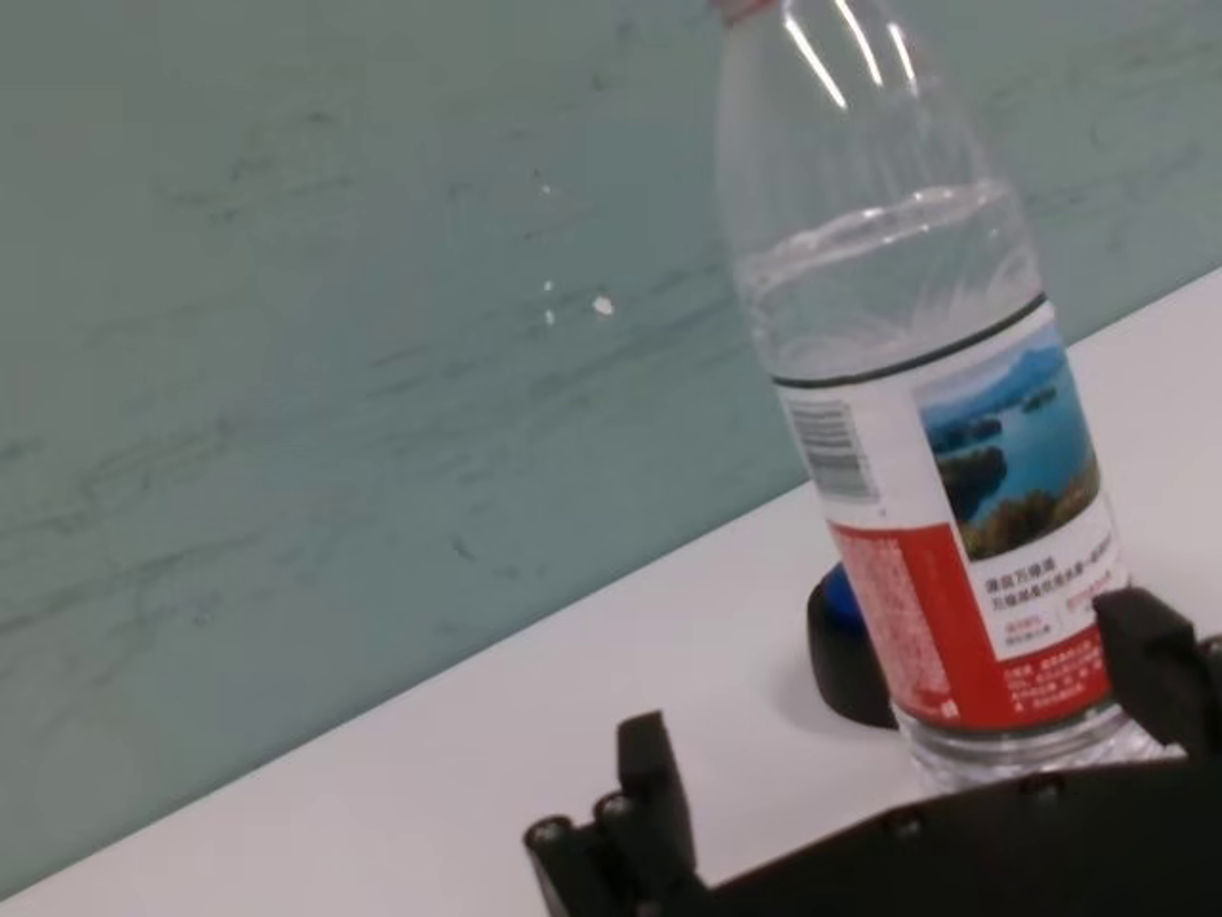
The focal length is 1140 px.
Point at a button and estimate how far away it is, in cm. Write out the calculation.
Location: (844, 648)
Edge pixels: (817, 587), (864, 724)
Size in pixels = √((864 − 817)² + (724 − 587)²) = 145 px
True size ≈ 4.6 cm
Depth = focal length × true size ÷ size in pixels = 1140 × 4.6 ÷ 145 = 36.2 cm
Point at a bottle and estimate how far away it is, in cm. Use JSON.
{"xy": [938, 438], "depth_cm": 24.1}
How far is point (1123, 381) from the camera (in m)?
0.55
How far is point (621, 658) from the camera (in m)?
0.47
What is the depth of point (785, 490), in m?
0.58
